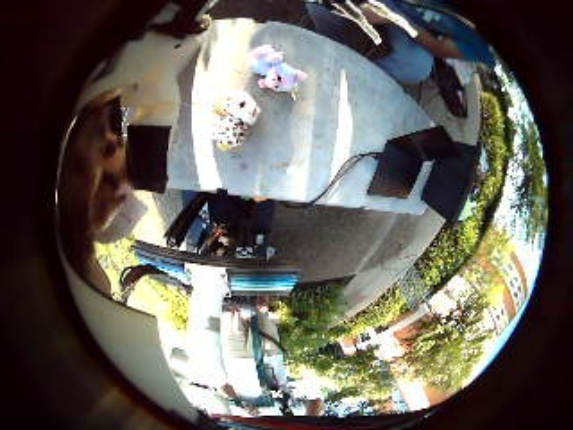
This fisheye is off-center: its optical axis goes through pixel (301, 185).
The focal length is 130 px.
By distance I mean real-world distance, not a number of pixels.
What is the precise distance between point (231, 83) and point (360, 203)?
2.177 feet

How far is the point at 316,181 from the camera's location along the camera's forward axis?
0.48 meters

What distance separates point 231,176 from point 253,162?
8.5 centimetres

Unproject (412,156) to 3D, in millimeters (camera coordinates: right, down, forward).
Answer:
(556, -206, 510)

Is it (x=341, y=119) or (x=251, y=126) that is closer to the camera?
(x=251, y=126)

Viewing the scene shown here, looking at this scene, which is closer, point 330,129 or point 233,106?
point 233,106

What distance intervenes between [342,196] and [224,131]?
1.558 ft

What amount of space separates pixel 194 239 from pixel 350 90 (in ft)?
3.42

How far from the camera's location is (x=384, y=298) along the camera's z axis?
3.42 m

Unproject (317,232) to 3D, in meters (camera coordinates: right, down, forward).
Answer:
(0.193, 0.328, 1.312)

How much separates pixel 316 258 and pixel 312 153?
140.0 cm

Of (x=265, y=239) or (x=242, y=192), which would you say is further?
(x=265, y=239)

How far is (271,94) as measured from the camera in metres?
0.31

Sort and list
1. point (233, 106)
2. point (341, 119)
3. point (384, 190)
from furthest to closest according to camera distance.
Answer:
point (384, 190) → point (341, 119) → point (233, 106)

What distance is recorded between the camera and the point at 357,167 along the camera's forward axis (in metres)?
0.49

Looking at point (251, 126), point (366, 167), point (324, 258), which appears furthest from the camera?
point (324, 258)

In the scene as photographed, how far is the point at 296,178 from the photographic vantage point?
0.46 meters

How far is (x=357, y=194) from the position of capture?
55.7 cm

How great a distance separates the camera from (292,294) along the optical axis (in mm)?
1724

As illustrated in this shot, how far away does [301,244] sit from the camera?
1346 millimetres

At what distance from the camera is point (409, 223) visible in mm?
1738

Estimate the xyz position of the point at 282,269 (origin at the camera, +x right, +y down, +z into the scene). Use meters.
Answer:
(-0.049, 0.212, 0.376)

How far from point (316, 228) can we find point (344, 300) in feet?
5.05
